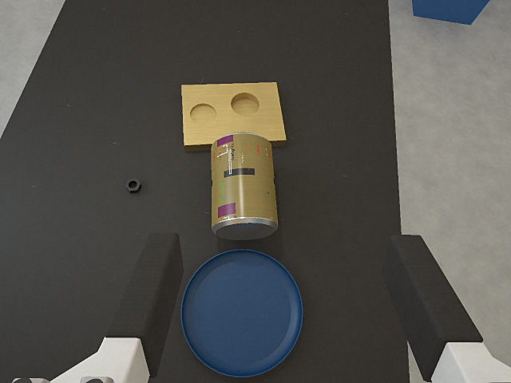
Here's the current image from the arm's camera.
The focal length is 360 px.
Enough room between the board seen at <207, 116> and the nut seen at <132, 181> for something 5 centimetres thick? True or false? true
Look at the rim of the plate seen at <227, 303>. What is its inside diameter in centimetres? 13
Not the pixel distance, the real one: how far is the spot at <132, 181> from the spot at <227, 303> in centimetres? 19
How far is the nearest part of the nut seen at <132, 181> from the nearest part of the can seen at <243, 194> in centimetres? 9
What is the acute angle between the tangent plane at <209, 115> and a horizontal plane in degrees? 0
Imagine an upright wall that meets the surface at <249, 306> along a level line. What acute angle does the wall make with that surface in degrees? 90
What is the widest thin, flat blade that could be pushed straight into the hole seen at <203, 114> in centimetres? 4
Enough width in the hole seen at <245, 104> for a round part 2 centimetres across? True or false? true
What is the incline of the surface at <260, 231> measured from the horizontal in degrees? 90
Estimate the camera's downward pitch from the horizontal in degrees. 66
